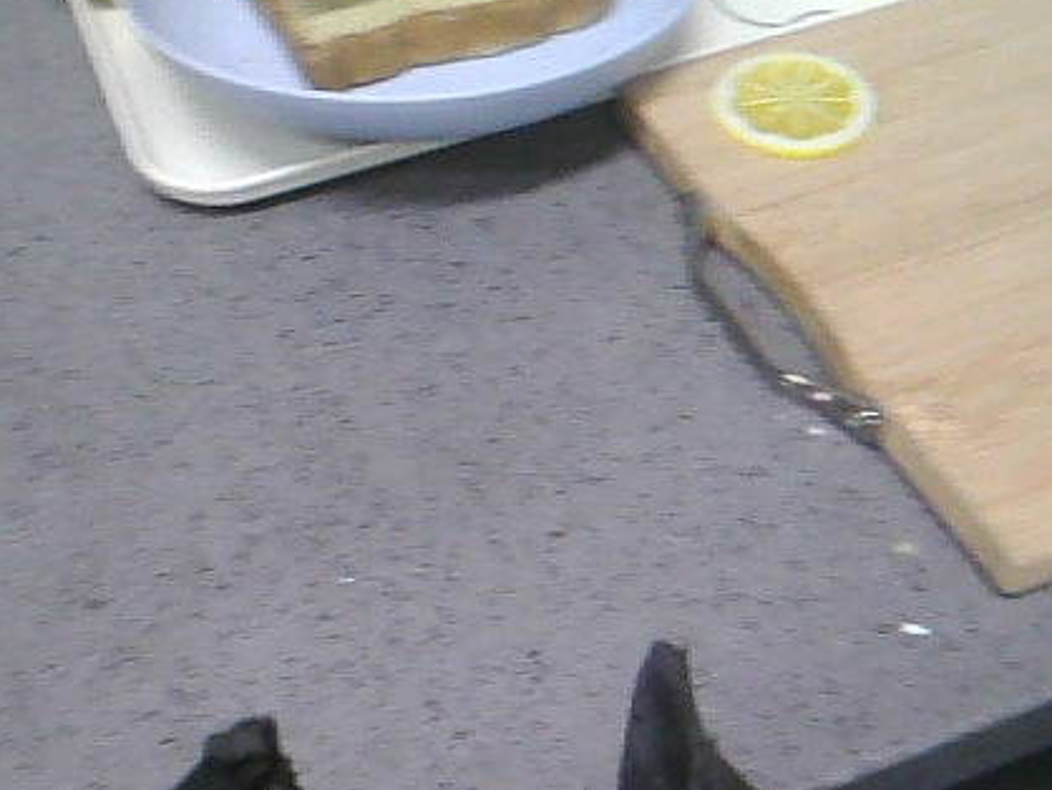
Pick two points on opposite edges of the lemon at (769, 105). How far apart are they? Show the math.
Physical span ≈ 5.6 cm
Endpoints: (713, 105), (874, 105)
Span in the image = 874 - 713 = 161 px
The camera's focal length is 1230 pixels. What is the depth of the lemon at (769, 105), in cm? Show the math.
Distance = focal length * physical span / span in the image = 1230 * 5.6 / 161 = 42.8 cm
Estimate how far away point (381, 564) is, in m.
0.36
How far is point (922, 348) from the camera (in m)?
0.38
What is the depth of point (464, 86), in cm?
45.5
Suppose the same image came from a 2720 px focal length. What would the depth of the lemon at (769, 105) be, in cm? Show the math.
Distance = focal length * physical span / span in the image = 2720 * 5.6 / 161 = 94.6 cm
